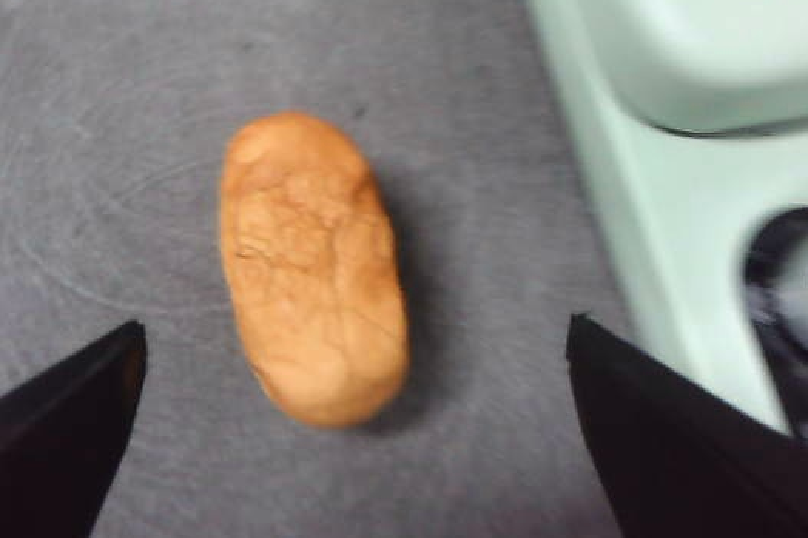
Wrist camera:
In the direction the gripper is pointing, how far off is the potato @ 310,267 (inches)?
approx. 3 inches
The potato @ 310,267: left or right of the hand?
left
